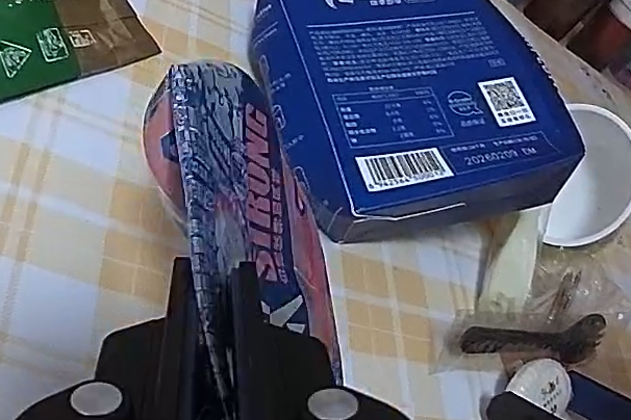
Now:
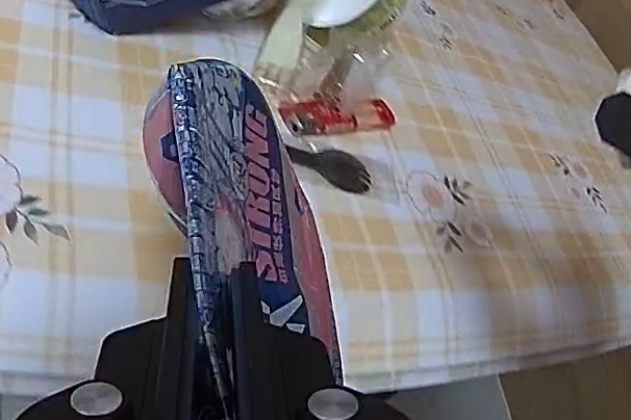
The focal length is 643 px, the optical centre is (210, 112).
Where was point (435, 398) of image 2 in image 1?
out of view
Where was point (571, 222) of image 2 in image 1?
out of view
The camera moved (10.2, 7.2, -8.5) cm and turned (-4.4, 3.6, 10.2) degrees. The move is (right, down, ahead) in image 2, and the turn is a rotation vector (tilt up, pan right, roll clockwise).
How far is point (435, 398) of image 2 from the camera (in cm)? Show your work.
Same point in image 1: out of view, so can't triangulate
Depth ~ 88.6 cm
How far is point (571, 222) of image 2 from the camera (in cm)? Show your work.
Same point in image 1: out of view, so can't triangulate
Depth ~ 43.6 cm
